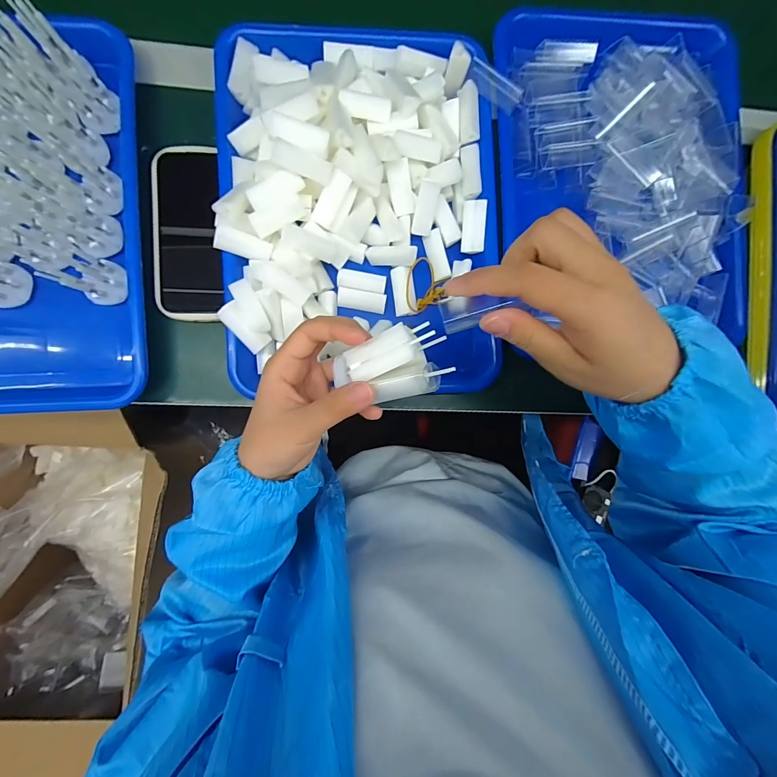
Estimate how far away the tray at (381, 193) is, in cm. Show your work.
Edge pixels: (252, 25), (252, 396)
True size: about 33.2 cm
Size in the image = 396 - 25 = 371 px
Focal length: about 360 px
Depth = focal length * true size / size in the image = 360 * 33.2 / 371 = 32.2 cm
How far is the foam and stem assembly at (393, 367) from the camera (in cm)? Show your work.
Edge pixels: (333, 361), (446, 338)
True size: about 7.4 cm
Size in the image = sqrt((446 - 333)^2 + (361 - 338)^2) = 115 px
Depth = focal length * true size / size in the image = 360 * 7.4 / 115 = 23.2 cm
